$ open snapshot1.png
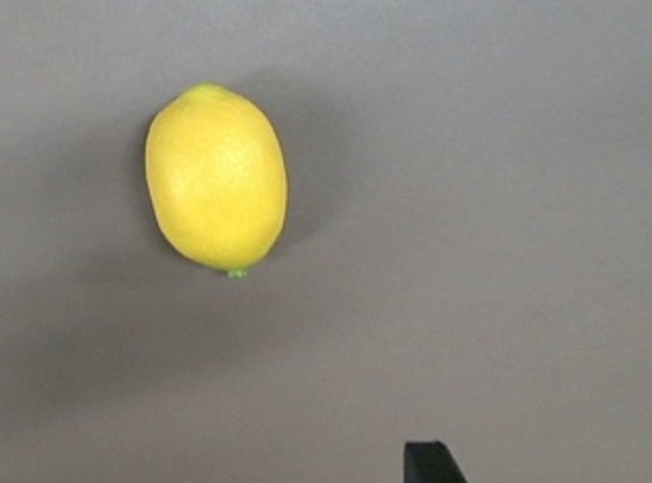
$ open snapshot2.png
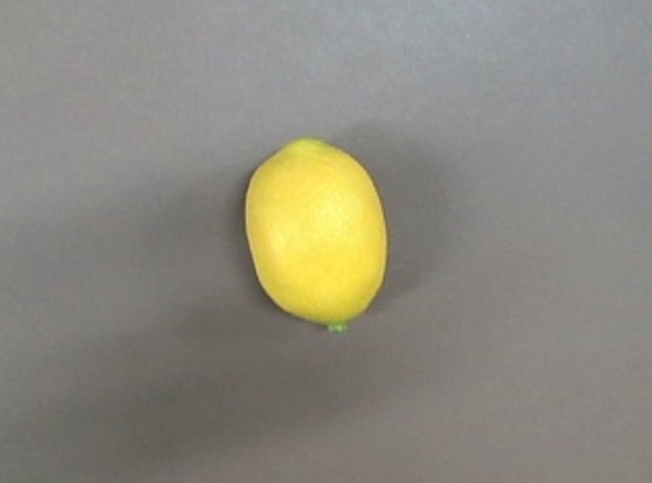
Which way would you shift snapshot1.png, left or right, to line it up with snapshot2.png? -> Right
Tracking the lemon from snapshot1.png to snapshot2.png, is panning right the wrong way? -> No
